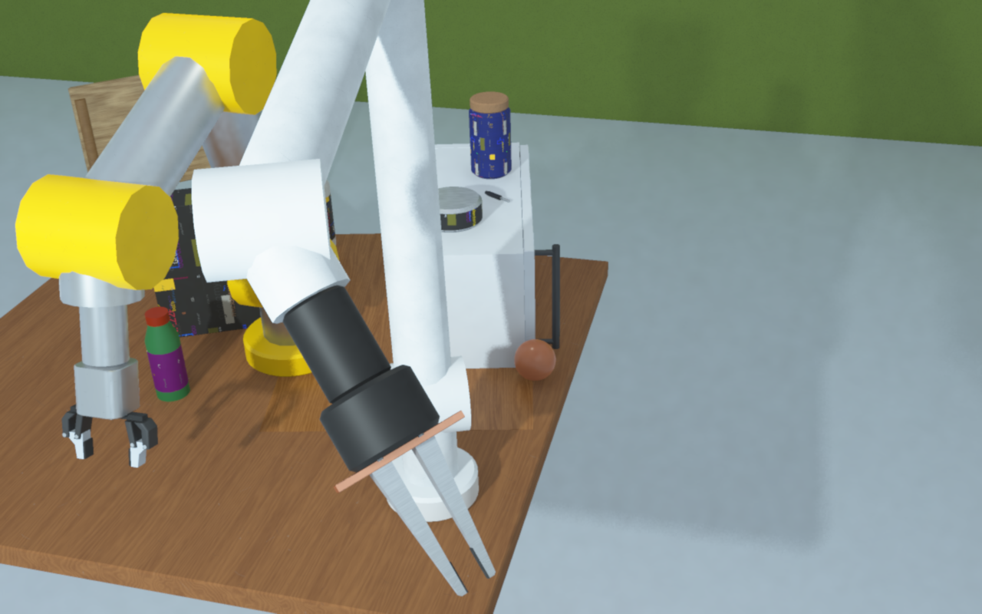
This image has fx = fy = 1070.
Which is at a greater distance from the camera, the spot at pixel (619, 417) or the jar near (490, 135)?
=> The spot at pixel (619, 417) is further.
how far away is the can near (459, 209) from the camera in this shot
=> The camera is 1.46 m from the can near (459, 209).
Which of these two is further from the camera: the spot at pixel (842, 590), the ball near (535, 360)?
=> The spot at pixel (842, 590), by depth.
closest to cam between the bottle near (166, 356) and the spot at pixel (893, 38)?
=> The bottle near (166, 356) is closer to the camera.
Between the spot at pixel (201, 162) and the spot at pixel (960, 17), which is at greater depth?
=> The spot at pixel (960, 17), by depth.
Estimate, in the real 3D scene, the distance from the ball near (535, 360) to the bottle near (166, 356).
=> Close to 0.49 m.
